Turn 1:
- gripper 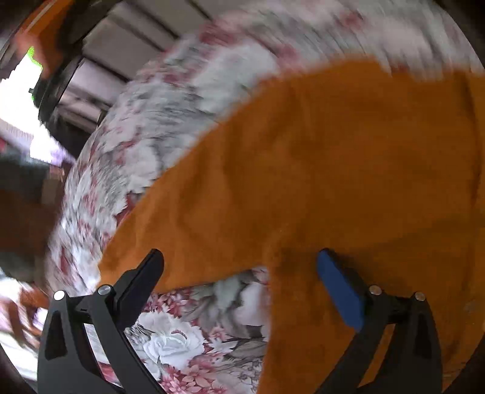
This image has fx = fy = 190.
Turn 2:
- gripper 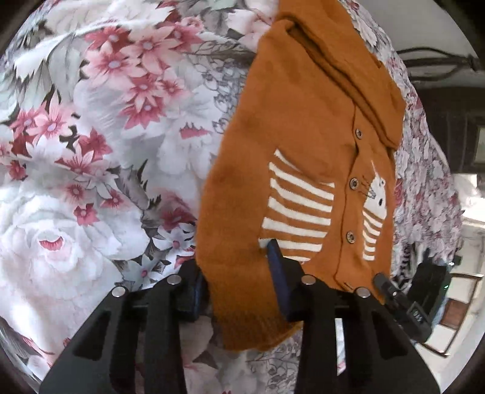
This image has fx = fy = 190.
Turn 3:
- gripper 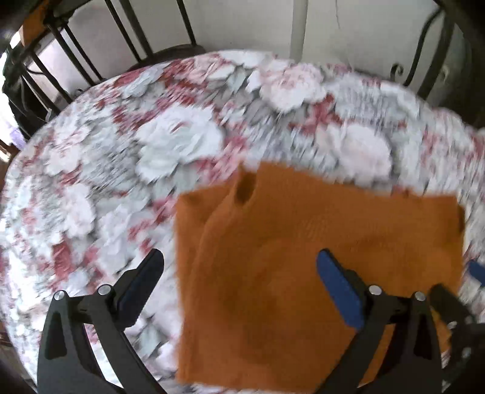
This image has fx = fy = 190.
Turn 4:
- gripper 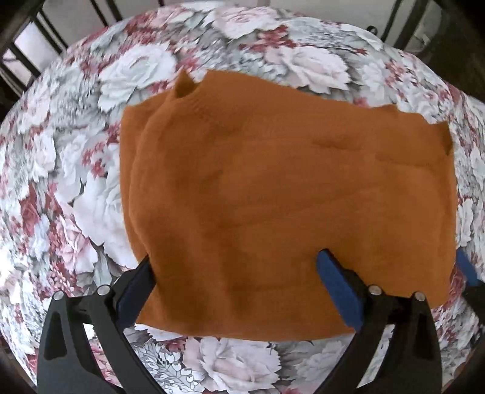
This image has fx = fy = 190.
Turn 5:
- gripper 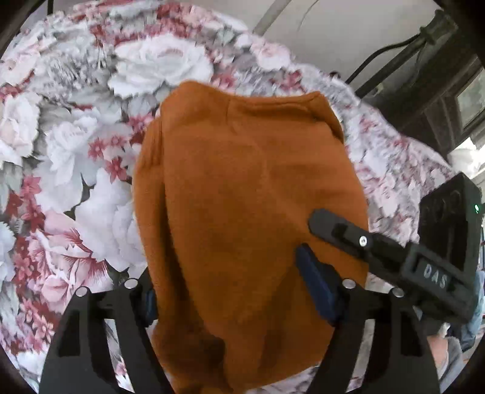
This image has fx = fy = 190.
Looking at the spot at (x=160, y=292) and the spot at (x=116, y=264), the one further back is the spot at (x=116, y=264).
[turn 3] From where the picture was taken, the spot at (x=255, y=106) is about 222 millimetres away.
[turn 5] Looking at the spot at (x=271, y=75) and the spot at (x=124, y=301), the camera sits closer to the spot at (x=124, y=301).
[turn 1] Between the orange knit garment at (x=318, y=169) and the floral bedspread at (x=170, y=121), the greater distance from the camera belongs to the floral bedspread.
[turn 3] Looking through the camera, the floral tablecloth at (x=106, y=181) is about 211 millimetres away.
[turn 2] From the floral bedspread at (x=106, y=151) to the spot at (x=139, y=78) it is 50 millimetres.
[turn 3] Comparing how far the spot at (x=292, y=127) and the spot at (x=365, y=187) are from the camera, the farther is the spot at (x=292, y=127).
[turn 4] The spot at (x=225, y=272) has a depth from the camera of 113 millimetres.
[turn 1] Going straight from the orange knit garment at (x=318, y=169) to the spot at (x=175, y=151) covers 141 millimetres.
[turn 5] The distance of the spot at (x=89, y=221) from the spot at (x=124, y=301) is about 81 millimetres.
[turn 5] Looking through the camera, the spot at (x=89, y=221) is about 105 millimetres away.
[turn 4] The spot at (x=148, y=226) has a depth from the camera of 108 millimetres.
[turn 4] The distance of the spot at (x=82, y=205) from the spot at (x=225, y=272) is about 165 millimetres.
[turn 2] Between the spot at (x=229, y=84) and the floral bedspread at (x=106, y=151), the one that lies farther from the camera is the spot at (x=229, y=84).
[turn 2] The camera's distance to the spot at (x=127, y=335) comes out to 46 millimetres.
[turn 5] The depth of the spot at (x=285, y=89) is 250 millimetres.
